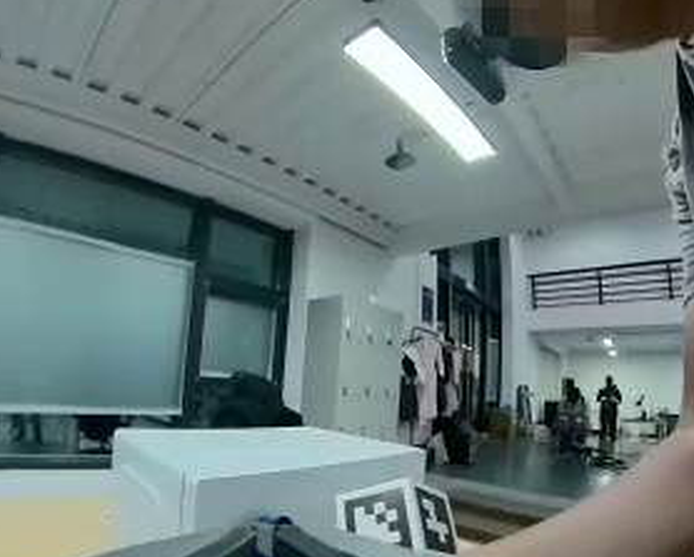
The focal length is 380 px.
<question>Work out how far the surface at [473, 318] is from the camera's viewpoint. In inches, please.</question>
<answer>270.4in.</answer>
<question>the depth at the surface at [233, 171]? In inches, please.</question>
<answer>116.1in.</answer>
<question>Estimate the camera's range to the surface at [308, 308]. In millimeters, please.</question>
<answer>3392mm.</answer>
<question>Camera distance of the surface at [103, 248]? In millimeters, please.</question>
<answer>2445mm.</answer>
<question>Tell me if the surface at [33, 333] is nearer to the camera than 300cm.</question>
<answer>Yes.</answer>
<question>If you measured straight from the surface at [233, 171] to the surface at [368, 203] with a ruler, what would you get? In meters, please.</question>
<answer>1.505m.</answer>
